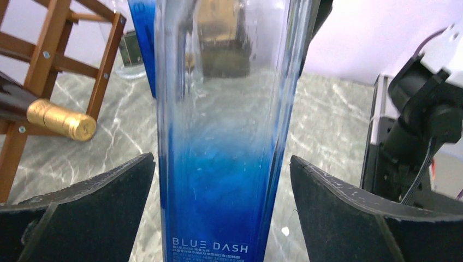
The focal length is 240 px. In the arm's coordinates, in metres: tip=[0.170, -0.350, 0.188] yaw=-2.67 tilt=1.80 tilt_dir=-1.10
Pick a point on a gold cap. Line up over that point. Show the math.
Gold cap: pixel (66, 122)
Spot straight below the gripper: below the image
Gap right in the image ≈ -0.163 m
Gap up in the image ≈ 0.087 m
Image right, in the arm's axes = (cos(yaw), sin(yaw)) = (cos(-2.67), sin(-2.67)) = (-0.891, -0.454)
Image up, in the arm's axes = (-sin(yaw), cos(yaw)) = (0.454, -0.891)
Move = gap right × image right + gap up × image up = -0.163 × (-0.891, -0.454) + 0.087 × (0.454, -0.891) = (0.185, -0.004) m
New position = tip + move = (0.170, -0.350) + (0.185, -0.004) = (0.355, -0.354) m
Length of the move = √(0.185² + (-0.004)²) = 0.185 m
Lined up before moving (within 0.02 m)? 0.185 ≥ 0.02, so no
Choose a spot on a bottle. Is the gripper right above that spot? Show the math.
Bottle: pixel (23, 107)
Spot straight below the gripper: below the image
Gap right in the image ≈ -0.222 m
Gap up in the image ≈ 0.108 m
Image right, in the arm's axes = (cos(yaw), sin(yaw)) = (cos(-2.67), sin(-2.67)) = (-0.891, -0.454)
Image up, in the arm's axes = (-sin(yaw), cos(yaw)) = (0.454, -0.891)
Move = gap right × image right + gap up × image up = -0.222 × (-0.891, -0.454) + 0.108 × (0.454, -0.891) = (0.247, 0.005) m
New position = tip + move = (0.170, -0.350) + (0.247, 0.005) = (0.417, -0.345) m
Length of the move = √(0.247² + 0.005²) = 0.247 m
Lined up (within 0.02 m)? 0.247 ≥ 0.02, so no
